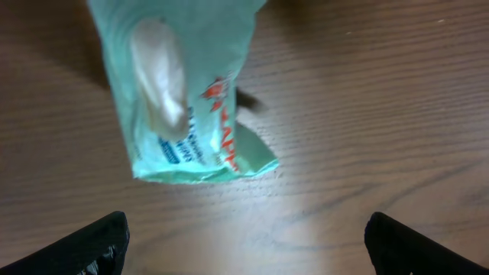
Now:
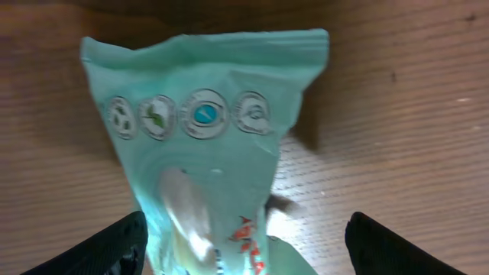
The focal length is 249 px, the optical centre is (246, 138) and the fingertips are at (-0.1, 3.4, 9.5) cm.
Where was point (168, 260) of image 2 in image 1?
[139, 129]
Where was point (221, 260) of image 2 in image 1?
[193, 118]
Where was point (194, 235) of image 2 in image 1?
[167, 93]
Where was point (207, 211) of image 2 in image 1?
[181, 63]
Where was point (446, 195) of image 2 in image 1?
[405, 90]
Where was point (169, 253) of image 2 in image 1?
[140, 122]
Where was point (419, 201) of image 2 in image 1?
[381, 95]
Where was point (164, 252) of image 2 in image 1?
[135, 122]
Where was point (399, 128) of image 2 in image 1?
[371, 17]
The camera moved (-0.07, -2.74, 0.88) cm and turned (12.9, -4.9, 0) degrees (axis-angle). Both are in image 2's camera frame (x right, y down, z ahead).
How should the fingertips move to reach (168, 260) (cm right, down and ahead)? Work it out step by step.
In image 1: (139, 129)
Lens distortion: small
With the camera's turn undone = (139, 129) rotated by (-12.9, 4.9, 0) degrees = (162, 185)
Disparity in y = 185 - 260 = -75 px
Pixels from centre = 185 - 138 = 47 px
Depth = (focal length * move down - pixels from centre * move ahead) / disparity = (249 * (-2.74) - 47 * 0.88) / (-75) = (-682.26 - 41.36) / (-75) = -723.62 / (-75) = 9.6 cm
Right of the camera = (x - centre x) * depth / focal length = (168 - 246) * 9.6 / 249 = -3.0 cm
Down from the camera = (y - centre y) * depth / focal length = (260 - 138) * 9.6 / 249 = 4.7 cm
Offset = (right, down, depth) - fingertips = (-3.0, 4.7, 9.6) - (-0.1, 3.4, 9.5) = (-2.9, 1.3, 0.1) cm
Between the fingers? maybe
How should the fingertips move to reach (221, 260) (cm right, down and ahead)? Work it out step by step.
In image 1: (193, 118)
Lens distortion: small
With the camera's turn undone = (193, 118) rotated by (-12.9, 4.9, 0) degrees = (215, 174)
Disparity in y = 174 - 260 = -86 px
Pixels from centre = 174 - 138 = 36 px
Depth = (focal length * move down - pixels from centre * move ahead) / disparity = (249 * (-2.74) - 36 * 0.88) / (-86) = (-682.26 - 31.68) / (-86) = -713.94 / (-86) = 8.3 cm
Right of the camera = (x - centre x) * depth / focal length = (221 - 246) * 8.3 / 249 = -0.8 cm
Down from the camera = (y - centre y) * depth / focal length = (260 - 138) * 8.3 / 249 = 4.1 cm
Offset = (right, down, depth) - fingertips = (-0.8, 4.1, 8.3) - (-0.1, 3.4, 9.5) = (-0.7, 0.7, -1.2) cm
Between the fingers? yes
